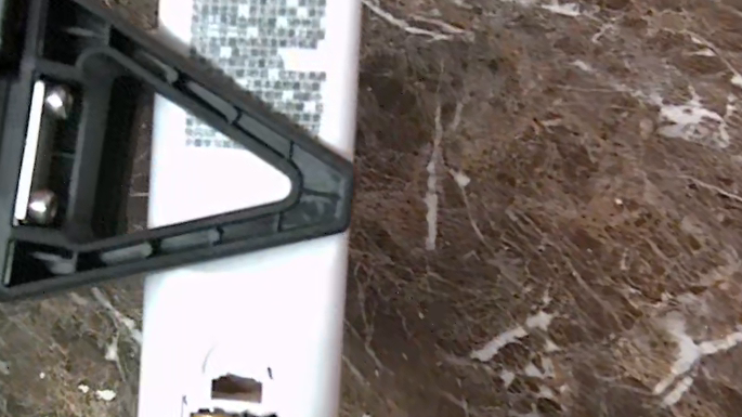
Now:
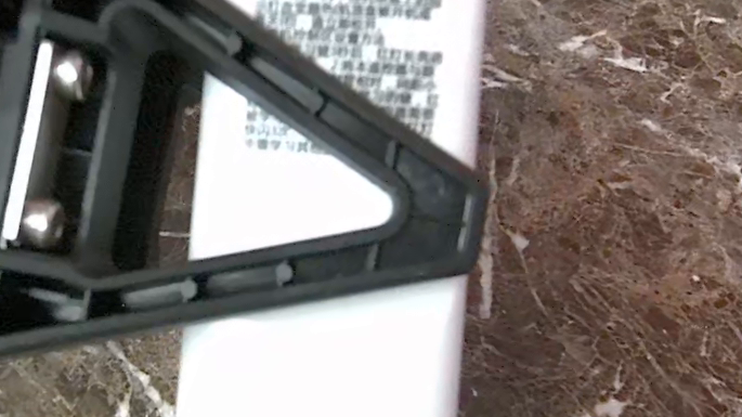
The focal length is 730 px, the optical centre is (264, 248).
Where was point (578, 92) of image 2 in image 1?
[517, 39]
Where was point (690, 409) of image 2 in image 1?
[609, 316]
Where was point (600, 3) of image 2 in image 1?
out of view
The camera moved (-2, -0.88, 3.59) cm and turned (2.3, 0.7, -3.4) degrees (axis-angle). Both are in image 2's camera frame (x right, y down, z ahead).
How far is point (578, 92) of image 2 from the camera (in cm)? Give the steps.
Match in image 1: (517, 39)
Lens distortion: small, but non-square pixels can throw off triangulation
Depth ≈ 37.3 cm
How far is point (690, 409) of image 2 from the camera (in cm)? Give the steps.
Match in image 1: (609, 316)
Lens distortion: small, but non-square pixels can throw off triangulation
Depth ≈ 27.9 cm
